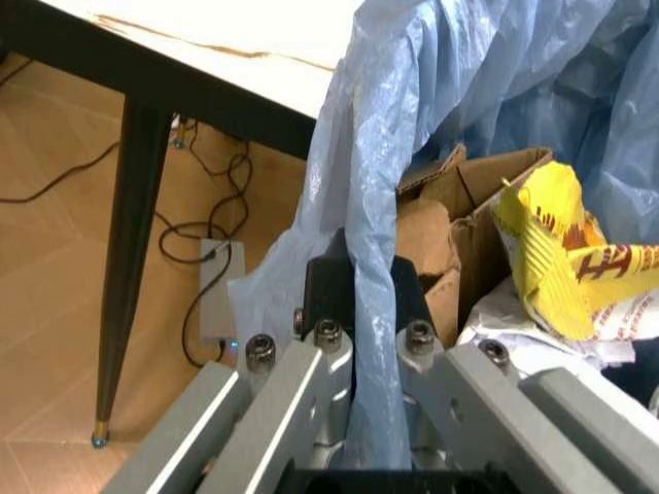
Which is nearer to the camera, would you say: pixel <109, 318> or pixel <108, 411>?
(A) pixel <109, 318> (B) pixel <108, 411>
A
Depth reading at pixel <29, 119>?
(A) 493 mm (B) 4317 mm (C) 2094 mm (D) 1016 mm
D
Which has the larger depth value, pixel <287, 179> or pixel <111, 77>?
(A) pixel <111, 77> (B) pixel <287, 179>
B
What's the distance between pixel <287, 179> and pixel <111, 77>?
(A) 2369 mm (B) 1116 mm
B
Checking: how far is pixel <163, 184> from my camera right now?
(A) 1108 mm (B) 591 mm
A
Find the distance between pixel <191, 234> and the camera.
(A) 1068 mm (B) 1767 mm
A
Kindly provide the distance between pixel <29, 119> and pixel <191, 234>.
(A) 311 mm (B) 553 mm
B
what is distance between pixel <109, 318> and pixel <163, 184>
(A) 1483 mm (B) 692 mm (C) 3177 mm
B
